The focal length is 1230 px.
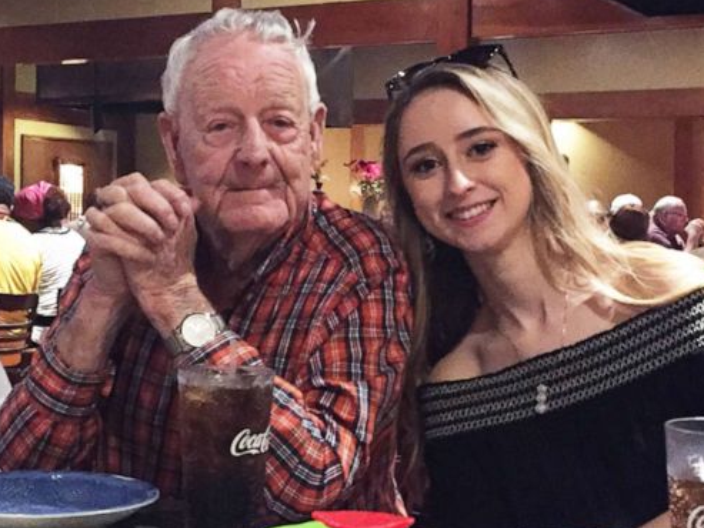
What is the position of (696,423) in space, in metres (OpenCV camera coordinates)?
(0.30, 0.14, 1.08)

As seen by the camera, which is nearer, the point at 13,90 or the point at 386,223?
the point at 386,223

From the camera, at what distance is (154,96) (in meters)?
8.91

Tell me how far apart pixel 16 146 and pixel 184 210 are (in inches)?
403

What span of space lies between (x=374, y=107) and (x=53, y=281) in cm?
554

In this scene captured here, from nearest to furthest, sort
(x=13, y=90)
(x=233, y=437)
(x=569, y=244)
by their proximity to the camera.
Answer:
(x=233, y=437), (x=569, y=244), (x=13, y=90)

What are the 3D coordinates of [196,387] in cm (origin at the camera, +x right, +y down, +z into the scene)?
(-17, 13, 133)

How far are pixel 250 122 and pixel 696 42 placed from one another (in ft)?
26.8

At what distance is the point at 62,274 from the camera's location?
641cm

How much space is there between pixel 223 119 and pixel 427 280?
0.43m

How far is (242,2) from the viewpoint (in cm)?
604

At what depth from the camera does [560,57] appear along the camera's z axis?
995 centimetres

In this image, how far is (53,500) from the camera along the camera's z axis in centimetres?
156

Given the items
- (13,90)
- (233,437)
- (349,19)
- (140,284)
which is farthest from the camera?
(13,90)

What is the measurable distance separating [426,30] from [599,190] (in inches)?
287

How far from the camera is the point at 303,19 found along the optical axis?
230 inches

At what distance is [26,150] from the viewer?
39.0 feet

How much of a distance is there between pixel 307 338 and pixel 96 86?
24.7ft

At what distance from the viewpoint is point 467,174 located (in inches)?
76.4

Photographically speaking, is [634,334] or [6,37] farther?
[6,37]

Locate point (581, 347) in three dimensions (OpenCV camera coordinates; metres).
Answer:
(0.36, 0.13, 1.93)

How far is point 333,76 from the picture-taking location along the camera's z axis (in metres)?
7.92

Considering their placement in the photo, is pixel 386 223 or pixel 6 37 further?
pixel 6 37
